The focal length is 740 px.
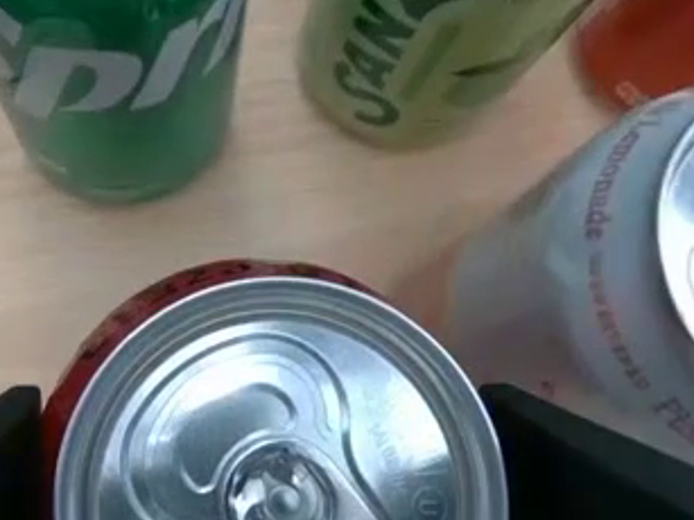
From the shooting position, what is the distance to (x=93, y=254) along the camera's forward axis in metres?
0.213

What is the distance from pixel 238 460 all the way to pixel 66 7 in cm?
8.1

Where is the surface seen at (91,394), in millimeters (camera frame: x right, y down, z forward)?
(-30, 16, 81)

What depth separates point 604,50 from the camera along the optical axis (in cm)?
24.7

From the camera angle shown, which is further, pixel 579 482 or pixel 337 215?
pixel 337 215

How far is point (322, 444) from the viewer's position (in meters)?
0.086

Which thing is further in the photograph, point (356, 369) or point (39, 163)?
point (39, 163)

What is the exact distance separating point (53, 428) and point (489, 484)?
5.3 centimetres

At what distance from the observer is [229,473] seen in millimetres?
83

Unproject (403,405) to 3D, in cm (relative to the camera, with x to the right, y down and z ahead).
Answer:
(0.6, 1.7, 8.9)

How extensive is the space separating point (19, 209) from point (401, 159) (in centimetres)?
12.1

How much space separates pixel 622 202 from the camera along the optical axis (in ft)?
0.380

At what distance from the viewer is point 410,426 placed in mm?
89

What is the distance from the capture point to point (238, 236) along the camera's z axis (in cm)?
22.4

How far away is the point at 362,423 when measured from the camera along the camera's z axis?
88 mm

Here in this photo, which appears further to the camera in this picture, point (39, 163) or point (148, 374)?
point (39, 163)

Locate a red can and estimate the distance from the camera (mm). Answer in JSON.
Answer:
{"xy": [274, 473], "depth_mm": 84}
